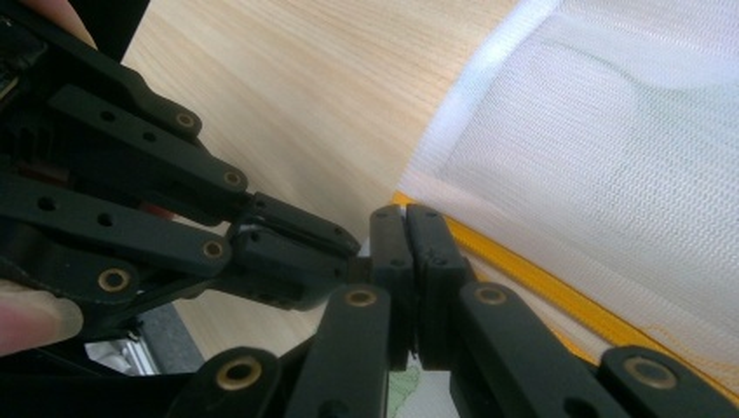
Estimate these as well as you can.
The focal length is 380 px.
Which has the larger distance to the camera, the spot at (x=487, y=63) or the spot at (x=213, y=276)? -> spot at (x=487, y=63)
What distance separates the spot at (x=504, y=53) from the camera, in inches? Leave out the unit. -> 4
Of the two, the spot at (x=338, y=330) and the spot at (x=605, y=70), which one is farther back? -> spot at (x=605, y=70)
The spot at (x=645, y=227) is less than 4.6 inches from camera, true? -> yes
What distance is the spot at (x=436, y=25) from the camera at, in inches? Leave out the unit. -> 5
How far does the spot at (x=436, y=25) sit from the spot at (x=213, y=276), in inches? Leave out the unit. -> 4
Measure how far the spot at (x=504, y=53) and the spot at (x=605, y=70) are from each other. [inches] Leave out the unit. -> 1
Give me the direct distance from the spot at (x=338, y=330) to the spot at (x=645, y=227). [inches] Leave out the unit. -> 3
